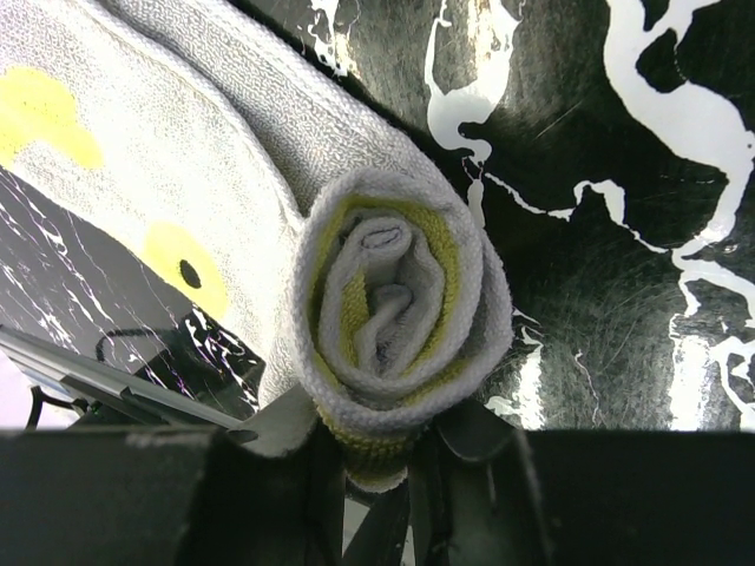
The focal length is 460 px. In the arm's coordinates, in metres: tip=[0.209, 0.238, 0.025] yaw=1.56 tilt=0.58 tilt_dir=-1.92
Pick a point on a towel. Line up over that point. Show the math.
Towel: at (163, 118)
Where the gripper would land: (397, 324)
Offset right in the image ≈ -0.085 m
Offset up in the image ≈ 0.057 m
Image right, in the arm's axes = (cos(yaw), sin(yaw)) = (cos(1.56), sin(1.56)) = (0.011, 1.000)
Image up, in the arm's axes = (-sin(yaw), cos(yaw)) = (-1.000, 0.011)
Move = offset right · image right + offset up · image up = -0.085 · (0.011, 1.000) + 0.057 · (-1.000, 0.011) = (-0.058, -0.084) m
Goal = tip + move = (0.209, 0.238) + (-0.058, -0.084) = (0.151, 0.154) m
Length of the move = √((-0.058)² + (-0.084)²) = 0.102 m
Lined up to begin with (within 0.02 m)? 0.102 ≥ 0.02, so no
